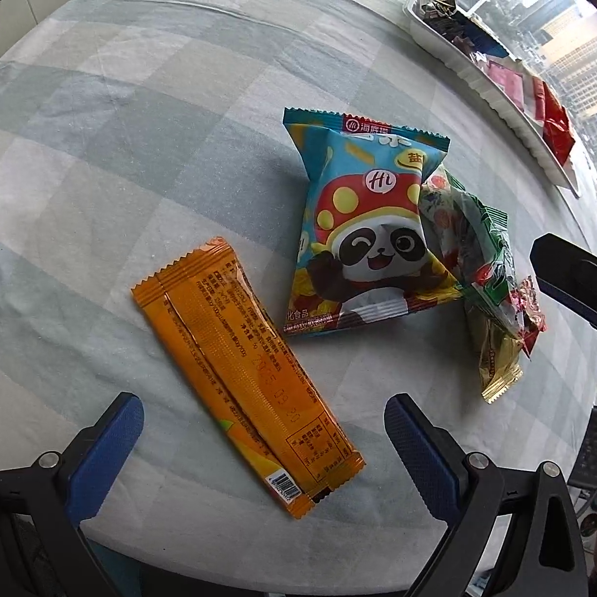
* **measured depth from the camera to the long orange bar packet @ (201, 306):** 116 millimetres.
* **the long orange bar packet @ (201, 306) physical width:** 41 millimetres.
